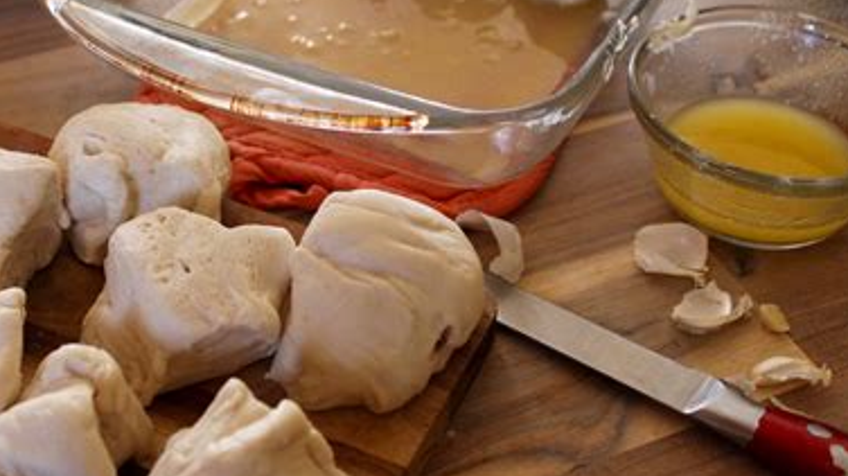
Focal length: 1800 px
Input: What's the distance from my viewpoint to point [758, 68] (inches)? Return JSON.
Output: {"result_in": 27.7}
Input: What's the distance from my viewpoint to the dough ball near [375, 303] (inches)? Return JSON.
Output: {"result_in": 22.6}
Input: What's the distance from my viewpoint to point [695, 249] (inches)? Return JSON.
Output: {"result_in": 25.5}
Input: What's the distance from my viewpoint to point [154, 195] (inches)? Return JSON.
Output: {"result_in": 24.5}
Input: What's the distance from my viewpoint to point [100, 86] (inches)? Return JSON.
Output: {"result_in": 28.8}
